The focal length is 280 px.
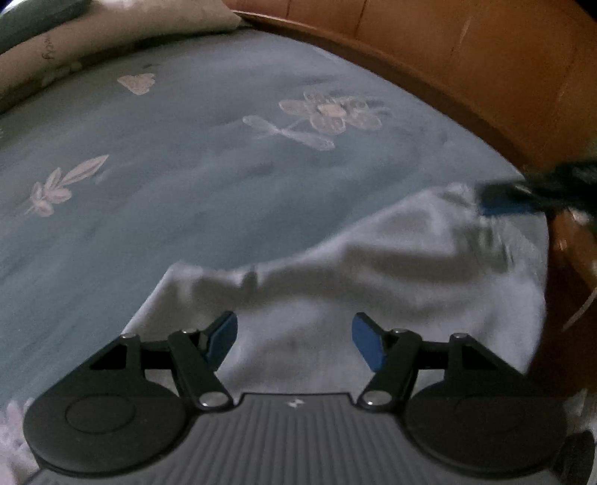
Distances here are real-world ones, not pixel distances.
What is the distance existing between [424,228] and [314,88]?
0.341 metres

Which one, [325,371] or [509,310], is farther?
[509,310]

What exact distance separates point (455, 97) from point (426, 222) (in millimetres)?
448

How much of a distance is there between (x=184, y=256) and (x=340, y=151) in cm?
22.3

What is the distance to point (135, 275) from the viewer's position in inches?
7.32

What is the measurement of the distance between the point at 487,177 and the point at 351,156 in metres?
0.260

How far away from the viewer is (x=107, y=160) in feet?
0.820

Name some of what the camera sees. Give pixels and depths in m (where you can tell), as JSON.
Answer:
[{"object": "blue bed sheet", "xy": [187, 194], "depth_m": 0.239}, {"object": "rolled beige cover", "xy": [93, 41]}, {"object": "light grey garment", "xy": [391, 269], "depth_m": 0.216}]

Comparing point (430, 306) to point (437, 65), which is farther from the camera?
point (437, 65)

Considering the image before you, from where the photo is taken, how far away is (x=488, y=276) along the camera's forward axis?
8.79 inches

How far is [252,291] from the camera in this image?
7.21 inches

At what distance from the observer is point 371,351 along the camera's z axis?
102 millimetres

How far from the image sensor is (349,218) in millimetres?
256

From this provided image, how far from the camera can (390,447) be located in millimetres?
43

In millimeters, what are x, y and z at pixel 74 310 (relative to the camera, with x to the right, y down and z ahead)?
(-169, 45, 158)

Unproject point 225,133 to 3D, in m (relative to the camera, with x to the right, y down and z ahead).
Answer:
(-0.085, -0.142, 0.305)

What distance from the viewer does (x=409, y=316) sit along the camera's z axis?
200mm

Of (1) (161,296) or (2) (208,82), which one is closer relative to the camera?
(1) (161,296)
